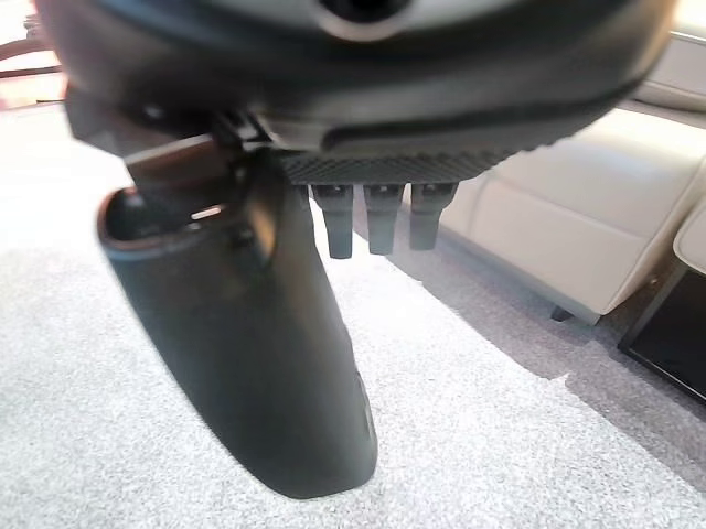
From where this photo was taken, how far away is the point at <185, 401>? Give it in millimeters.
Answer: roughly 512 mm
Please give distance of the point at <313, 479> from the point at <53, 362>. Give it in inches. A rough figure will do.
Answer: roughly 29 in
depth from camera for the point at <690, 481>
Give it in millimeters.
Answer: roughly 408 mm
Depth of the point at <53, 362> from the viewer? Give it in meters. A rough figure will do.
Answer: roughly 0.59 m
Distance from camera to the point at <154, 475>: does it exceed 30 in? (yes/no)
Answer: no
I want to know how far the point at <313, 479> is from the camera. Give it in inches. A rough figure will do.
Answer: roughly 3 in
